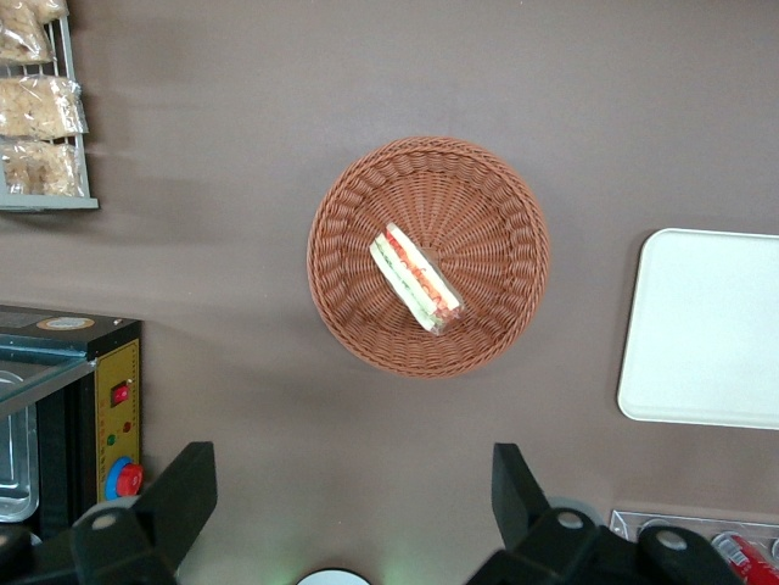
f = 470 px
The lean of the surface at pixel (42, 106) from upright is 87 deg.
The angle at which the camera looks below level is 80 deg.
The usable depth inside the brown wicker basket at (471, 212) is 0.044 m.
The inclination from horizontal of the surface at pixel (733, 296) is 0 deg.
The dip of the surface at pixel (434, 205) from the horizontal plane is 1 deg.
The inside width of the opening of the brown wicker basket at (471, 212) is 0.274 m.
